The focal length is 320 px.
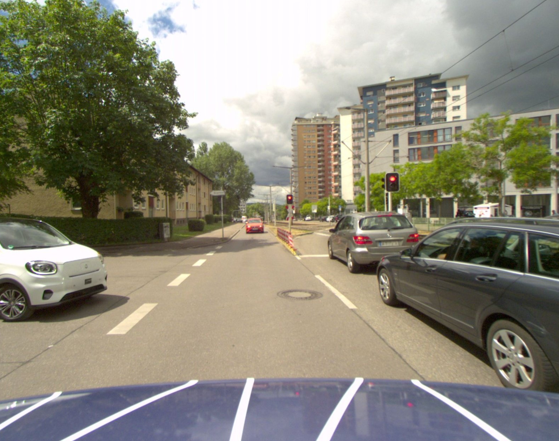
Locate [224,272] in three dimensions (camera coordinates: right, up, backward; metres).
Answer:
(-1.71, -1.55, -9.47)

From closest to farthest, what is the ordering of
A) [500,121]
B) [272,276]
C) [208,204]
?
[272,276] < [500,121] < [208,204]

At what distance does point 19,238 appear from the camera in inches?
203

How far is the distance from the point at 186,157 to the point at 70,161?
18.9 feet

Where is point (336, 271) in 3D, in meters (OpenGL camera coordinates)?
(1.55, -1.47, -9.41)

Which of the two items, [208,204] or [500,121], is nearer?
[500,121]

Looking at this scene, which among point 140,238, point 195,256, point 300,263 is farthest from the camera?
point 140,238

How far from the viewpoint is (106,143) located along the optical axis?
1347cm

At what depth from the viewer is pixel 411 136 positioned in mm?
62400

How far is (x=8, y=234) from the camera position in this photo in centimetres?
550

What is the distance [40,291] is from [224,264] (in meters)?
6.90

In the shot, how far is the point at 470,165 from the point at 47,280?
29.7 meters

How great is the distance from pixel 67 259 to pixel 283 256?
27.9 feet

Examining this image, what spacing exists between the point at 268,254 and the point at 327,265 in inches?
146

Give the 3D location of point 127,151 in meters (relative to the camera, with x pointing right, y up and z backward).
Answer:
(-7.39, 3.32, -14.80)

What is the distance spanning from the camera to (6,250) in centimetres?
557

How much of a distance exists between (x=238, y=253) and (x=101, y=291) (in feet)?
30.0

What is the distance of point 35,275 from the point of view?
4403 millimetres

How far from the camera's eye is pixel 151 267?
33.7 feet

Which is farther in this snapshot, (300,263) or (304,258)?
(304,258)

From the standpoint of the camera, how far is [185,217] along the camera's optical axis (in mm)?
47386

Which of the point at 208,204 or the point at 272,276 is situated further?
the point at 208,204

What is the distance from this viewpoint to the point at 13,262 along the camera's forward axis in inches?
178
